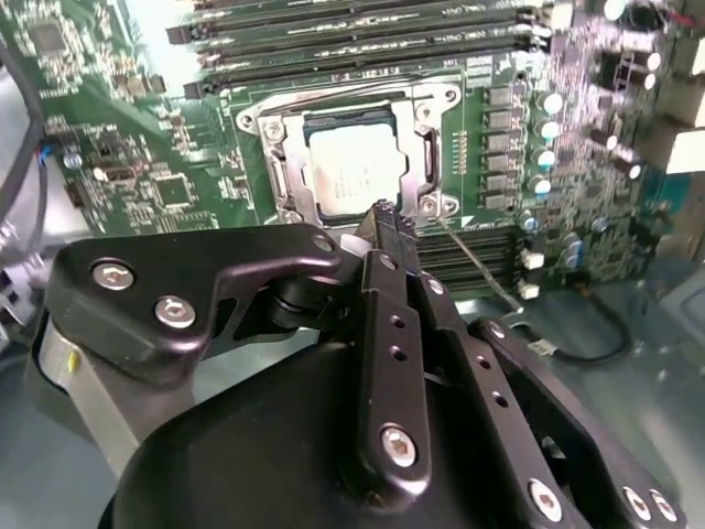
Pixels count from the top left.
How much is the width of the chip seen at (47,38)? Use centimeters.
around 1.3 cm
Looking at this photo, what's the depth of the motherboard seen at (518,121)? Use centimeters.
around 20.4 cm
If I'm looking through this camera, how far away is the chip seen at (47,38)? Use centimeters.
around 18.1 cm
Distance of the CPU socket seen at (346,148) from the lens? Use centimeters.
around 20.2 cm
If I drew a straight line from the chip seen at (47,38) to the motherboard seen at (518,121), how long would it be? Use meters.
around 0.209 m
